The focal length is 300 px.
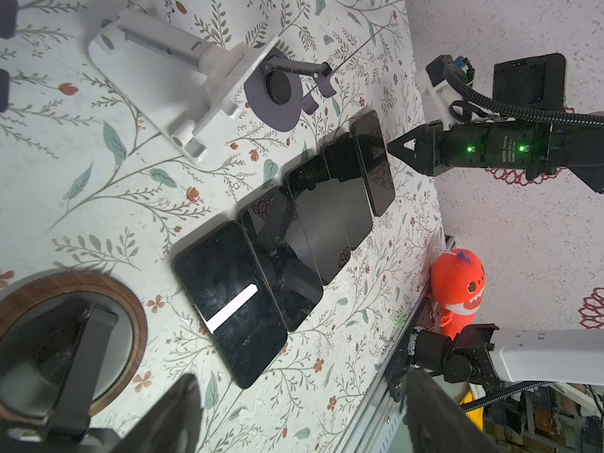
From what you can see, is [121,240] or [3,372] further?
[121,240]

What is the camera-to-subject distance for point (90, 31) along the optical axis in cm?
20.5

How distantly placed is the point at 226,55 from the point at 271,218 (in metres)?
0.157

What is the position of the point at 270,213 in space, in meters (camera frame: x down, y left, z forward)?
(-0.013, 0.033, 0.313)

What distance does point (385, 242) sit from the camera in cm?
50.7

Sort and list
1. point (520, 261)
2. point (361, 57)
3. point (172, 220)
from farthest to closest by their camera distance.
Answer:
point (520, 261) > point (361, 57) > point (172, 220)

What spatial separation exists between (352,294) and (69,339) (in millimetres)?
331

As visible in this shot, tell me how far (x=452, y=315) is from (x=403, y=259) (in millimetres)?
185

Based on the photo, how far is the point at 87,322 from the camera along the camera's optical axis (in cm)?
18.7

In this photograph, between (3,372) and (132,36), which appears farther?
(132,36)

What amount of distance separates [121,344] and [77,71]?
0.178m

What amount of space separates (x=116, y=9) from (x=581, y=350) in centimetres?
59.7

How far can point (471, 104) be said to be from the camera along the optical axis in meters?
0.383

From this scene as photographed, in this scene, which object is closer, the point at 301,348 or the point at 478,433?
the point at 478,433

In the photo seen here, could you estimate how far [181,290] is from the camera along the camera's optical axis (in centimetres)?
25.7

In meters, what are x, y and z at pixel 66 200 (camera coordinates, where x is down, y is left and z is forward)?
(-0.016, 0.155, 0.200)

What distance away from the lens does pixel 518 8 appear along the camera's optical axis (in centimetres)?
50.4

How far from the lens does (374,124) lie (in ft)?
1.507

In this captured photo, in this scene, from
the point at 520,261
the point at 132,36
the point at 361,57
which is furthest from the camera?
the point at 520,261

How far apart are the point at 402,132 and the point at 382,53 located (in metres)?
0.131

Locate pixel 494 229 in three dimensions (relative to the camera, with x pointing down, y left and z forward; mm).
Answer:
(7, -453, 696)

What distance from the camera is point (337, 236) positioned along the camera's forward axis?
0.396 m

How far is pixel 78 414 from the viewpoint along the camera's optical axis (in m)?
0.160
